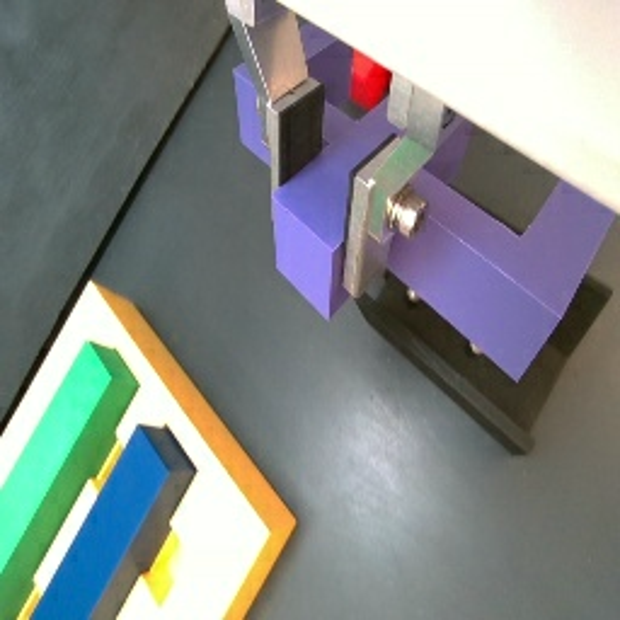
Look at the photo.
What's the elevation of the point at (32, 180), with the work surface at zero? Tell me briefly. It's 6.6 cm up.
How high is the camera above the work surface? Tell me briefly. It's 28.5 cm up.
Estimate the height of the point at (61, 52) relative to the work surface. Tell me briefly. Its height is 8.9 cm.
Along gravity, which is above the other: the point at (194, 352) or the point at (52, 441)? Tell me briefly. The point at (52, 441) is higher.
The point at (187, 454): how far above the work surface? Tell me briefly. It's 5.4 cm up.
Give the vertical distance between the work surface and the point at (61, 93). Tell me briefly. Its height is 7.7 cm.
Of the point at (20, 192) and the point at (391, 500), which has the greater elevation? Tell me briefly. The point at (20, 192) is higher.
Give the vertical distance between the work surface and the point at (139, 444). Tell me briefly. Its height is 8.1 cm.
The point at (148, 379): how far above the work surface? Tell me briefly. Its height is 5.4 cm.
